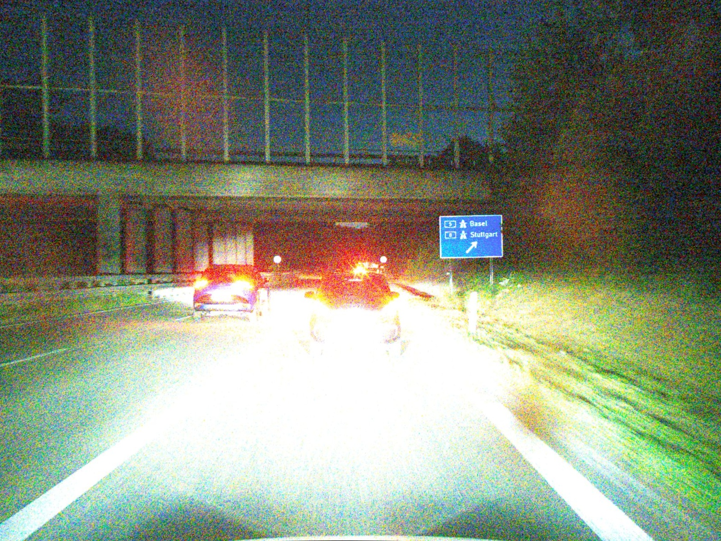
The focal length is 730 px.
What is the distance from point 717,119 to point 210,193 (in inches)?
873

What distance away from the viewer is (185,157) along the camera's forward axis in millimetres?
33927

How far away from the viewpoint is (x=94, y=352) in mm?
12761

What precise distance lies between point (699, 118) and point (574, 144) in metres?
3.54

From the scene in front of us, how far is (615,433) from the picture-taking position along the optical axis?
6184 millimetres

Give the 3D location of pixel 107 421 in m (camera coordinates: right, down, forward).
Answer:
(-2.47, 1.41, 7.06)

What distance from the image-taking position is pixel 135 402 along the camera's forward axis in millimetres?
8154

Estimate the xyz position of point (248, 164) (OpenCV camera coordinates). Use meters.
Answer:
(-5.35, -4.84, 34.62)

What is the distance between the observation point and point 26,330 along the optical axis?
17.0m

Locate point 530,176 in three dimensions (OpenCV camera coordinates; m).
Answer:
(6.10, -3.21, 26.25)

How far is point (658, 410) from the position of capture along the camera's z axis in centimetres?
786

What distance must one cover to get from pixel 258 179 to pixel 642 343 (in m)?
23.3

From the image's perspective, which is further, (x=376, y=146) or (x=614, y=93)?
(x=376, y=146)

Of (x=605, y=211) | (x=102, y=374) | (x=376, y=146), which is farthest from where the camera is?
(x=376, y=146)

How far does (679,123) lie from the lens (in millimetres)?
18198

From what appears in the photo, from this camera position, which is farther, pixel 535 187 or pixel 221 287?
pixel 535 187

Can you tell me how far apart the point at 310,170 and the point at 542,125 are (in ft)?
41.2

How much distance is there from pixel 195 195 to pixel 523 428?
31.0 m

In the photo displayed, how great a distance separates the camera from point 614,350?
14500 millimetres

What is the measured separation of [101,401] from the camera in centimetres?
827

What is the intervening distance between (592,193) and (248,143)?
1912 centimetres

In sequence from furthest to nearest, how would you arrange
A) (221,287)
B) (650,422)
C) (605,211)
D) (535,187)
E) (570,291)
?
1. (535,187)
2. (570,291)
3. (605,211)
4. (221,287)
5. (650,422)

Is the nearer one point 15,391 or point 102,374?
point 15,391
